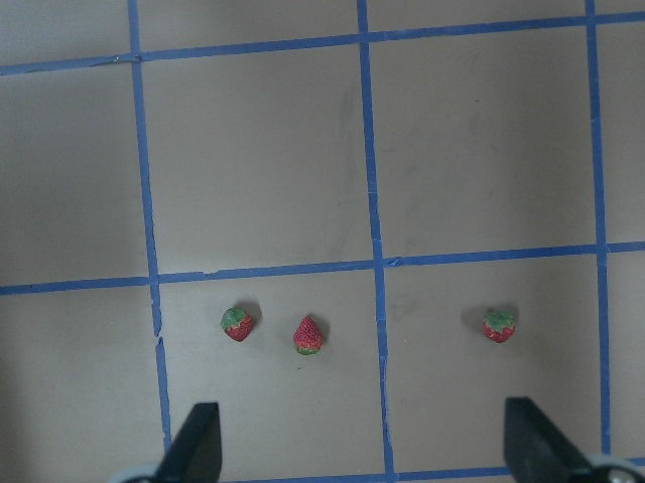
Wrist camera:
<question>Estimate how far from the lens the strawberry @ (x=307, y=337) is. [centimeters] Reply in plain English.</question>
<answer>The camera sees the strawberry @ (x=307, y=337) at a depth of 48.2 cm.</answer>
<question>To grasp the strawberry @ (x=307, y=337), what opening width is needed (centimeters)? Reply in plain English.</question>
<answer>The strawberry @ (x=307, y=337) is roughly 2.9 cm across.</answer>
